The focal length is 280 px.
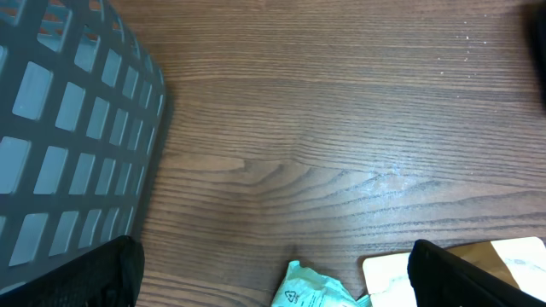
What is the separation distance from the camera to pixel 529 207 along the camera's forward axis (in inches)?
9.54

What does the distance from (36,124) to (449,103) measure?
0.32 meters

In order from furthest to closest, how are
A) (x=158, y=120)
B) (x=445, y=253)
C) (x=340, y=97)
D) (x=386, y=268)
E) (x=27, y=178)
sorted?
(x=340, y=97) > (x=158, y=120) > (x=386, y=268) > (x=27, y=178) > (x=445, y=253)

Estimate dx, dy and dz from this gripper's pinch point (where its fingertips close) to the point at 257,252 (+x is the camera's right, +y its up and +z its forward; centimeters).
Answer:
(-1.5, -6.1, 17.1)

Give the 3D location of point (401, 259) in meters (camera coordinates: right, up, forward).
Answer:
(0.109, -0.090, 0.234)

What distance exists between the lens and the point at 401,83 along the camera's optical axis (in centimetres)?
27.6

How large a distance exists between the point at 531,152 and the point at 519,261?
0.323 ft

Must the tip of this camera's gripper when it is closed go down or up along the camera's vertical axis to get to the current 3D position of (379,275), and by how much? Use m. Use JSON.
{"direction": "down", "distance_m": 0.068}

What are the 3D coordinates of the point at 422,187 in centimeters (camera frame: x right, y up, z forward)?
(13.9, -3.1, 25.7)

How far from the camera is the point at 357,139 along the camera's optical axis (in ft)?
0.89

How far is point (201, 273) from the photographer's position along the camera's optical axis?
26.9 cm

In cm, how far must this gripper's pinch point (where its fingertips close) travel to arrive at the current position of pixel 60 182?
13.5

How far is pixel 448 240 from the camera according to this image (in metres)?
0.25

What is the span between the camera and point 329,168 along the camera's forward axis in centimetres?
27.1

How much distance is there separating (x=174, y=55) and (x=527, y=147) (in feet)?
1.21

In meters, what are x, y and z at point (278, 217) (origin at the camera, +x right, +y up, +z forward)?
(0.005, -0.061, 0.269)

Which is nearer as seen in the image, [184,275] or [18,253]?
[18,253]

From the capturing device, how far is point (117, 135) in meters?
0.20

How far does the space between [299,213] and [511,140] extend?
0.681 feet

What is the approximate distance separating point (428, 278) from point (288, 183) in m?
0.19

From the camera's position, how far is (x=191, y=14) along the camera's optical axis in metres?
0.32

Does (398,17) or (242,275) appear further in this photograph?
(398,17)

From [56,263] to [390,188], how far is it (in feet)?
0.85

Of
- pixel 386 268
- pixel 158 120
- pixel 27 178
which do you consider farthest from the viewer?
pixel 158 120

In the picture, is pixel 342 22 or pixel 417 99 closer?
pixel 417 99

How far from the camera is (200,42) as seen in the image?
0.31 m

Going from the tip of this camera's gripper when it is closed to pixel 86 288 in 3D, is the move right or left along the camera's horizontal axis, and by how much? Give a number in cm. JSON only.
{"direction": "left", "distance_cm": 4.7}
